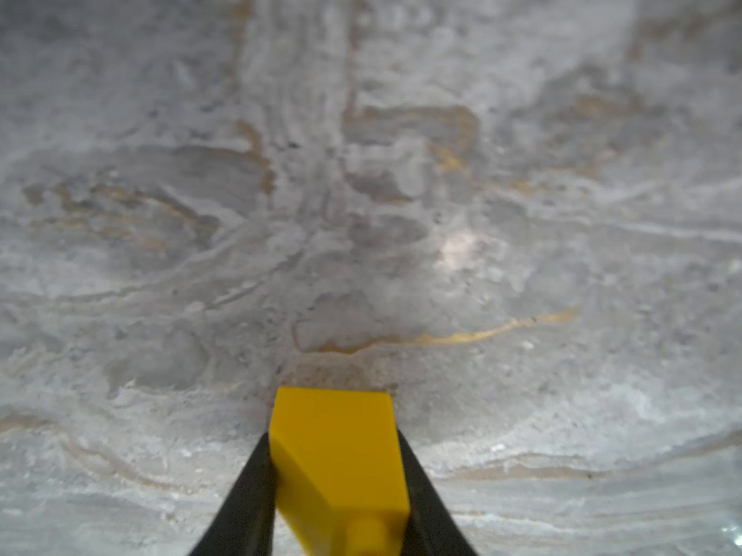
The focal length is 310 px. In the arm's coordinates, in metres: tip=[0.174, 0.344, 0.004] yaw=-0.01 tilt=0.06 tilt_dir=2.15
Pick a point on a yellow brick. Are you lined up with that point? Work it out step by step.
Yellow brick: at (335, 481)
Spot straight below the gripper: (335, 449)
Offset right in the image ≈ 0.001 m
Offset up in the image ≈ 0.015 m (measured parallel to the ground, though from here the point appears below the landing spot)
Image right, in the arm's axes = (cos(yaw), sin(yaw)) = (cos(-0.01), sin(-0.01)) = (1.000, -0.010)
Image up, in the arm's axes = (-sin(yaw), cos(yaw)) = (0.010, 1.000)
Move = offset right · image right + offset up · image up = 0.001 · (1.000, -0.010) + 0.015 · (0.010, 1.000) = (0.001, 0.015) m
New position = tip + move = (0.174, 0.344) + (0.001, 0.015) = (0.175, 0.359) m
Length of the move = √(0.001² + 0.015²) = 0.015 m
Lined up (within 0.02 m)? 0.015 < 0.02, so yes
